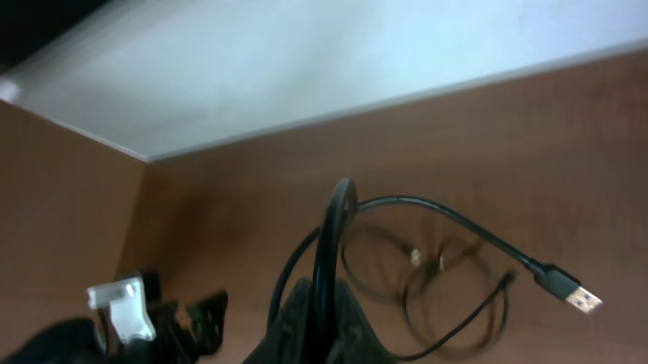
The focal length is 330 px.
Tell me whether pixel column 75, row 137 is closer to the camera than pixel column 242, row 99. No
Which sits further from the lens, pixel column 50, row 74 or pixel column 349, row 296? pixel column 50, row 74
What depth does the camera see pixel column 175, row 267 at? [cm] Just the number. 82.6
Which one is farther, camera-wise: pixel column 143, row 190 or pixel column 76, row 247? pixel column 143, row 190
